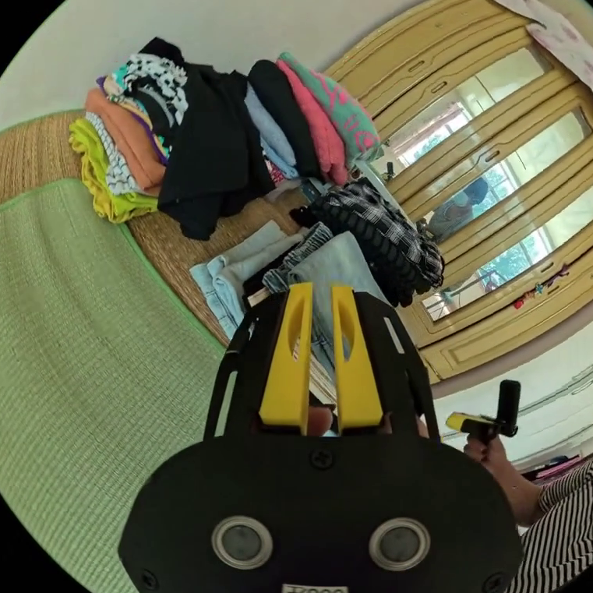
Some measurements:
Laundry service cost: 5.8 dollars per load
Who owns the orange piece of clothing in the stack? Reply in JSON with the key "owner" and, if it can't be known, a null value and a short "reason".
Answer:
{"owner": null, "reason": "The photo can't show who owns it."}
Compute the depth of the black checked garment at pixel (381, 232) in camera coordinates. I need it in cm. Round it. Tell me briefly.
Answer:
About 49 centimeters.
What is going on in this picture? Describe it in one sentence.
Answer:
A gripper with yellow fingers is held in front of piles of folded clothes near a green mat, with a mirrored wooden wardrobe behind and a person's hand holding another device at the right.
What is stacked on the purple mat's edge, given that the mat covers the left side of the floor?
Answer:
The mat is green, not purple; clothes are stacked near it.
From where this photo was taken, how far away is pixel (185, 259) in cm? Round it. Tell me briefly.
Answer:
It's roughly 33 centimeters from the lens.
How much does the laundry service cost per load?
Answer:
The laundry service costs 5.8 dollars per load.
